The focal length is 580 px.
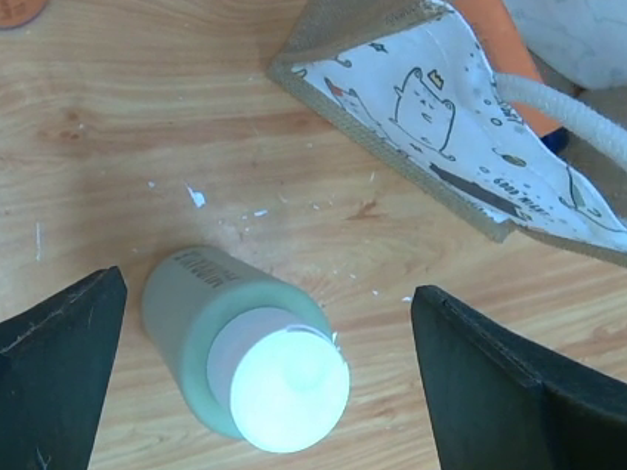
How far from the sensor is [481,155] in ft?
0.942

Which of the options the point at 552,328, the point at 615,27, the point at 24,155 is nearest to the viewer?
the point at 24,155

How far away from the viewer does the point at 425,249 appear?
1.367ft

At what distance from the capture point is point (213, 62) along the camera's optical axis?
342 mm

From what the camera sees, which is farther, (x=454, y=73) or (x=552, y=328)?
(x=552, y=328)

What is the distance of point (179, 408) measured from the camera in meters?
0.354

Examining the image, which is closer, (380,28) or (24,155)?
(380,28)

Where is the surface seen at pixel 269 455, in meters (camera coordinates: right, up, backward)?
(-0.029, -0.146, -0.383)

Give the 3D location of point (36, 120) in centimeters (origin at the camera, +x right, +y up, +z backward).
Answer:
(-15.2, 6.3, -30.4)

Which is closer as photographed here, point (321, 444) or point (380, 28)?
point (380, 28)

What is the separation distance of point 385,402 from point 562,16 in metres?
0.276

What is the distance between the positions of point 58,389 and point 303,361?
11.5 centimetres

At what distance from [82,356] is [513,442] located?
83 millimetres

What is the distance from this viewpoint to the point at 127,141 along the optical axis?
32.5 cm

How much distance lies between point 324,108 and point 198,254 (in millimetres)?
121

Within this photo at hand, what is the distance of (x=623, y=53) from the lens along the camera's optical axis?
1.190 feet

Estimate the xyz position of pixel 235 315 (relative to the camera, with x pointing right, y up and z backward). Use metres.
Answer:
(-0.031, -0.032, -0.228)

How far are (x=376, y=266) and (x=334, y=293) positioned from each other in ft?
0.116

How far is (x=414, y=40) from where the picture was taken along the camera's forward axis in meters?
0.237

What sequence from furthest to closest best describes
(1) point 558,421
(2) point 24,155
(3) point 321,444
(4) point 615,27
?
(3) point 321,444 > (4) point 615,27 > (2) point 24,155 > (1) point 558,421

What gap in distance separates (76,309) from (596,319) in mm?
476

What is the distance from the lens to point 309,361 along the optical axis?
0.211 m

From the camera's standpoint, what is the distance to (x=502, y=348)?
0.101m
